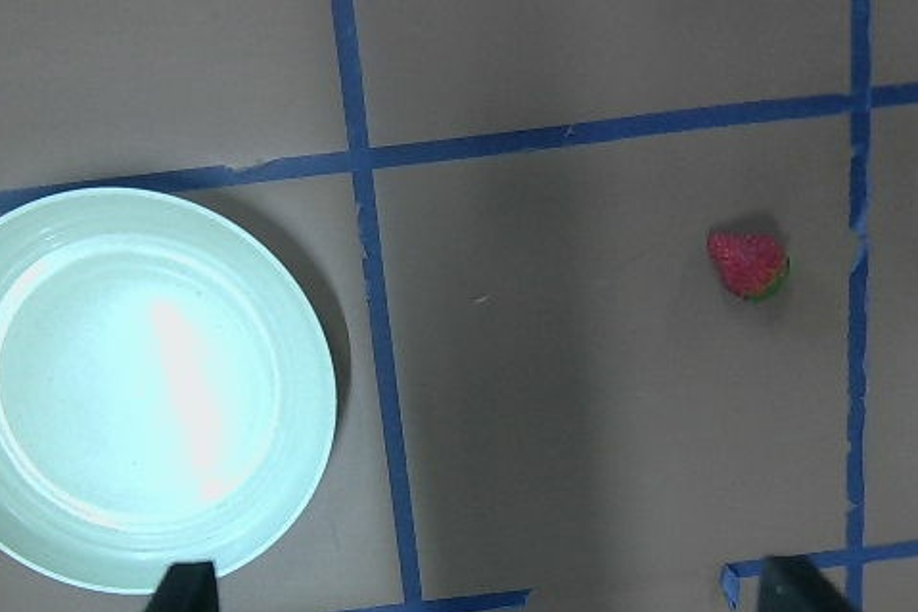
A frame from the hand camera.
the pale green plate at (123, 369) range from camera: 43.7 cm.
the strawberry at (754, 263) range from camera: 41.4 cm.
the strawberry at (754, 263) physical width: 3.2 cm.
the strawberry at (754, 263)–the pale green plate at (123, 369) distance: 30.4 cm.
